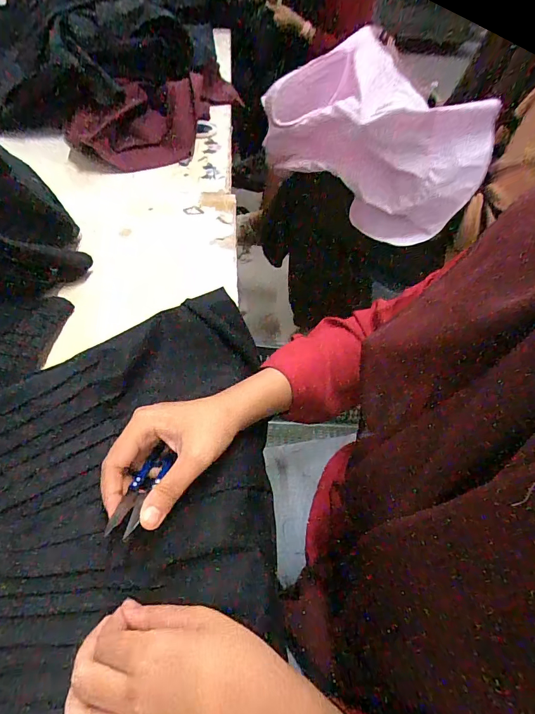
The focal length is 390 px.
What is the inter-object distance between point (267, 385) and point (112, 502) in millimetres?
154

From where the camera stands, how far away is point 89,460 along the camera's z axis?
0.322m

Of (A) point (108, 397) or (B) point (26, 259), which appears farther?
(B) point (26, 259)

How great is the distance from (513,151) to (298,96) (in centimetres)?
46.2

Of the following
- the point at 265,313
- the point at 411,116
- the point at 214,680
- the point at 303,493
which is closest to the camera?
the point at 214,680

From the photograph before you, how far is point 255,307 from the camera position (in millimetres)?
1501

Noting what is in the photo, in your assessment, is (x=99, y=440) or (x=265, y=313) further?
(x=265, y=313)

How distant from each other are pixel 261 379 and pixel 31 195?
1.139ft

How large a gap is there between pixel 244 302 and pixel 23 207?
1.071m

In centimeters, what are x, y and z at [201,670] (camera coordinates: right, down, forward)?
(-3.5, 16.4, 20.5)

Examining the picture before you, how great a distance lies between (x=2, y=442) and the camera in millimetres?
297

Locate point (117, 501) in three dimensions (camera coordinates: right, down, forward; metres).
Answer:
(-0.106, 0.101, 0.275)

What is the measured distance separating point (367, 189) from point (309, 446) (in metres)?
0.494

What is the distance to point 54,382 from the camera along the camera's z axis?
325 mm

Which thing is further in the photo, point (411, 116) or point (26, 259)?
point (411, 116)

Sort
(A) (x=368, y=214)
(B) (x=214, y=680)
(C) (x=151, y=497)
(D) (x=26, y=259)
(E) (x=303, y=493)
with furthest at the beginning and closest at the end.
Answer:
(A) (x=368, y=214) > (E) (x=303, y=493) > (D) (x=26, y=259) > (C) (x=151, y=497) > (B) (x=214, y=680)

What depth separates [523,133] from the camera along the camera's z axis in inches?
25.03

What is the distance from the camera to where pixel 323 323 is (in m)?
0.427

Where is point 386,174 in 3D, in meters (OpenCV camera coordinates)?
(0.207, -0.319, 0.682)

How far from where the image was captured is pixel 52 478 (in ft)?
1.033

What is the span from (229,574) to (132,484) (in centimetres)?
18.0

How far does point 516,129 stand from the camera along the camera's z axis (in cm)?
63.7

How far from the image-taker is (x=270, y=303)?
150.6 centimetres
